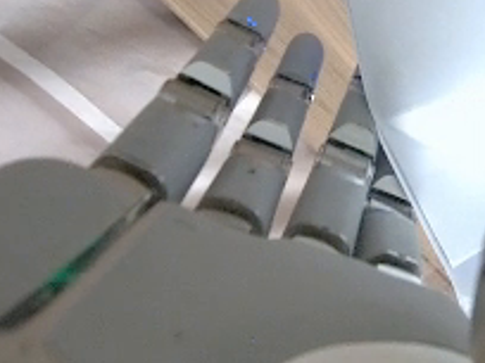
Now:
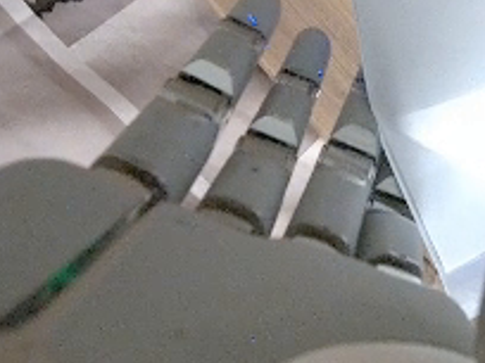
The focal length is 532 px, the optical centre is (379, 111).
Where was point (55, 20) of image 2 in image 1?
out of view
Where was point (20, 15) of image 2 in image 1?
out of view
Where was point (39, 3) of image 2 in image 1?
out of view
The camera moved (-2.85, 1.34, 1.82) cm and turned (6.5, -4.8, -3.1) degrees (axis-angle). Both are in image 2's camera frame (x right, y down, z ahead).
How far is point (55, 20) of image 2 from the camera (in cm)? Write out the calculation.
In image 1: out of view, so can't triangulate
Depth by eye ≈ 49.6 cm
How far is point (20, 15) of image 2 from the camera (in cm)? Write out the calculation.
In image 1: out of view, so can't triangulate
Depth by eye ≈ 48.1 cm
